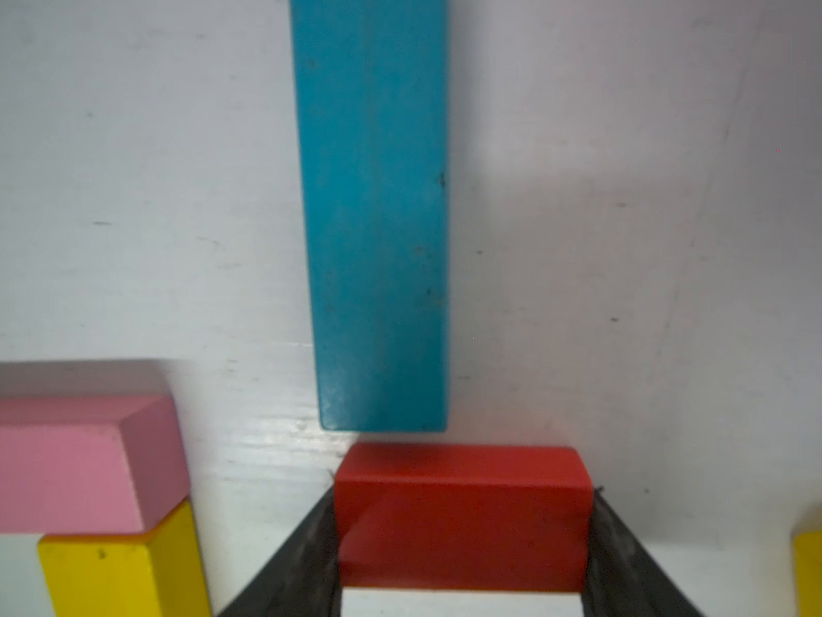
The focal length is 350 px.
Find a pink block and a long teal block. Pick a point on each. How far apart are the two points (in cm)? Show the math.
Pink block: at (55, 465), depth ≈ 8.1 cm
Long teal block: at (376, 213), depth ≈ 6.8 cm
Offset across the image ≈ 9.4 cm
Depth offset = 8.1 - 6.8 = 1.3 cm
Straight-line distance = √(offset across the image² + depth offset²) = √(9.4² + 1.3²) = 9.5 cm
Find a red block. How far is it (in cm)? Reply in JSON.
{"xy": [462, 512], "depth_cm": 7.6}
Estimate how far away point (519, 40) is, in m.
0.073
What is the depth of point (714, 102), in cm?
7.4
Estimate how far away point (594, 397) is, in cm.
8.9
